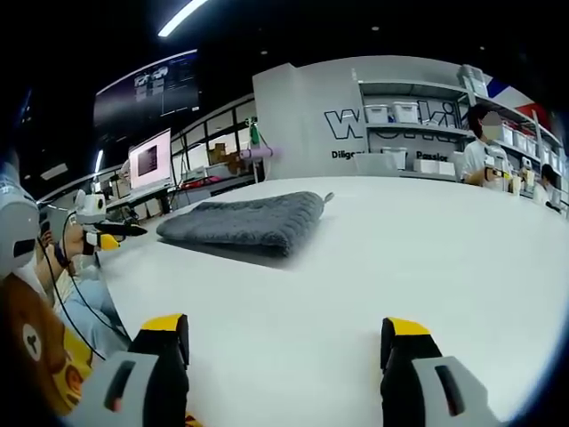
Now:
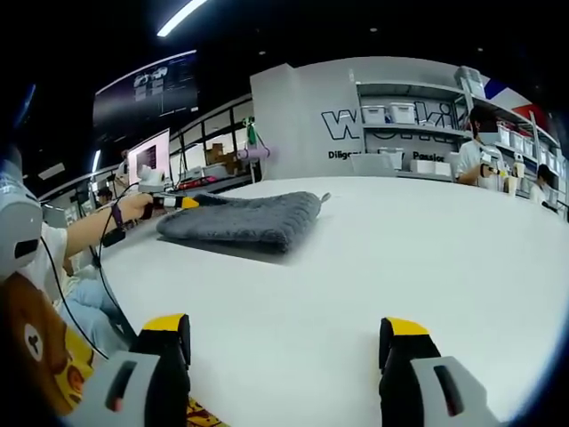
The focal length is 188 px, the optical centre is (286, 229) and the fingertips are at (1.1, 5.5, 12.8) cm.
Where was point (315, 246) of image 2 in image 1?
[317, 248]
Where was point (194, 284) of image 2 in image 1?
[191, 288]
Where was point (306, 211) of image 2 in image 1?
[308, 212]
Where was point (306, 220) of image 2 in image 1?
[308, 221]
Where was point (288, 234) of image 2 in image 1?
[289, 237]
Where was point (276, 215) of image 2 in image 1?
[277, 216]
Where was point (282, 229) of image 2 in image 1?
[282, 232]
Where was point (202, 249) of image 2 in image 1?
[202, 252]
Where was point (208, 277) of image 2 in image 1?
[206, 282]
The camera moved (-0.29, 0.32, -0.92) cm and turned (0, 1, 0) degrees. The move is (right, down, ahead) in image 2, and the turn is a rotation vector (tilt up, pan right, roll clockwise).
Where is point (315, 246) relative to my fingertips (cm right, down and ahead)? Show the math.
Match in image 1: (317, 248)
Lens distortion: small
With the camera's turn undone = (317, 248) rotated by (0, -1, 0) degrees = (314, 248)
Parallax in y = 248 − 246 = 2 px, too small to triangulate
Estimated depth ≈ 27.2 cm
Right of the camera = (x − centre x) × depth ÷ focal length = (315 − 286) × 27.2 ÷ 188 = 4.2 cm
Down from the camera = (y − centre y) × depth ÷ focal length = (246 − 229) × 27.2 ÷ 188 = 2.5 cm
Offset = (right, down, depth) − fingertips = (4.2, 2.5, 27.2) − (1.1, 5.5, 12.8) = (3.1, -3.0, 14.4) cm
Would closing now pinch that exact spot? no
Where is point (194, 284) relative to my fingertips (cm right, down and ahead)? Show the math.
Match in image 1: (191, 288)
Lens distortion: too large to triangulate
Estimated depth ≈ 21.1 cm
Right of the camera ≈ -11.6 cm
Down from the camera ≈ 6.9 cm
Offset = (right, down, depth) − fingertips = (-11.6, 6.9, 21.1) − (1.1, 5.5, 12.8) = (-12.7, 1.4, 8.3) cm
Would closing now pinch that exact spot? no
